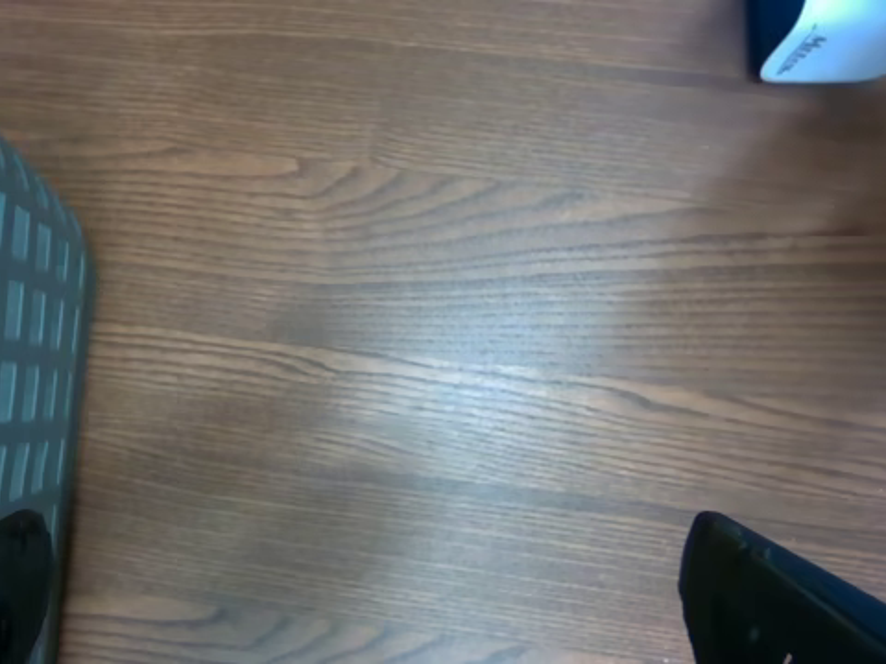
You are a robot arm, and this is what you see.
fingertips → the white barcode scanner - 43.3 centimetres
